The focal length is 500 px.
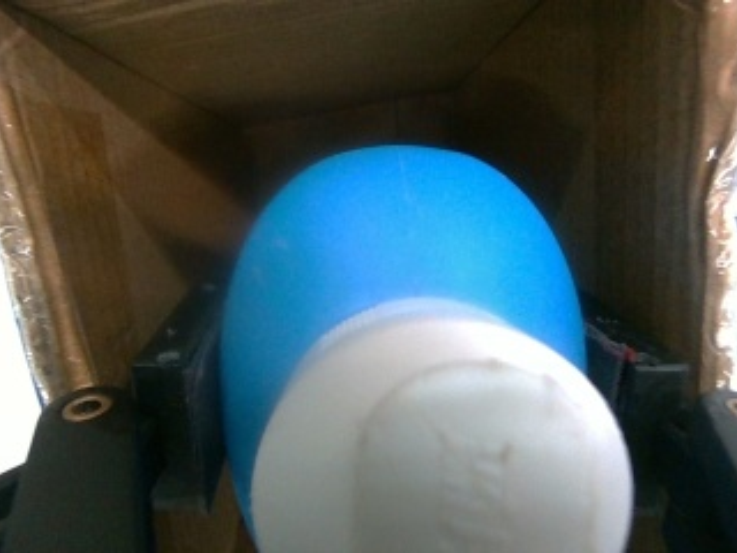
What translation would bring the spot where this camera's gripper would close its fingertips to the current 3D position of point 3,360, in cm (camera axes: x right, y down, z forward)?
(-20.0, 3.8, 14.3)

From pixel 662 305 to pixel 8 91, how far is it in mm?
99

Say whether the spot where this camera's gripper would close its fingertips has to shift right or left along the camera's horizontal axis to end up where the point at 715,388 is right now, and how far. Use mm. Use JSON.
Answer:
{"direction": "right", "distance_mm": 46}

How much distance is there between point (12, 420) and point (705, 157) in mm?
325

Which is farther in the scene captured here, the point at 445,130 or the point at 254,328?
the point at 445,130

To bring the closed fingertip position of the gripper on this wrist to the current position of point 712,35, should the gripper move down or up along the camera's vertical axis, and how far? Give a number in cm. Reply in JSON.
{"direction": "up", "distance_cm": 3.9}

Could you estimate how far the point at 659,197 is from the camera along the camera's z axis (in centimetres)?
8.9

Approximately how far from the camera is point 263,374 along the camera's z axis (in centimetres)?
7.1

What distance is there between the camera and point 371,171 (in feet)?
0.255

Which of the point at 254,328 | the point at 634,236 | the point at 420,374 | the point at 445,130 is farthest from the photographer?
the point at 445,130

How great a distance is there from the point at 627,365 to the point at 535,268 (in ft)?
0.062

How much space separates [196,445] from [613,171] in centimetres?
9.3

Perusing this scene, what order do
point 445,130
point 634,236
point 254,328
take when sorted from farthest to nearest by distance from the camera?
point 445,130
point 634,236
point 254,328

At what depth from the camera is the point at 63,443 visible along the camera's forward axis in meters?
0.059

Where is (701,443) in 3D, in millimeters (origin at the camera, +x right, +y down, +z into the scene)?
(42, 21, 66)

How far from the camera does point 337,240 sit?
72 millimetres

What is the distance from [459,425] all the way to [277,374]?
0.029m

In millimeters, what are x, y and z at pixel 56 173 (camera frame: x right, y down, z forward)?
(-51, -17, 78)

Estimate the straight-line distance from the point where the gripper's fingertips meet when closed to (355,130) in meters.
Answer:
0.147

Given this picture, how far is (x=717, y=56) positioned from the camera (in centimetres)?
6.9

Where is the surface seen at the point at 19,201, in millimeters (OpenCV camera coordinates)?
(-49, -11, 67)

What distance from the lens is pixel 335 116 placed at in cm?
23.6

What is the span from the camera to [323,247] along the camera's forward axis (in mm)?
72

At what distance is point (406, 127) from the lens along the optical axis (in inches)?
9.43

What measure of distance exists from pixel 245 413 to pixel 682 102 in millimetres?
81

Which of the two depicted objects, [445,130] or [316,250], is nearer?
[316,250]
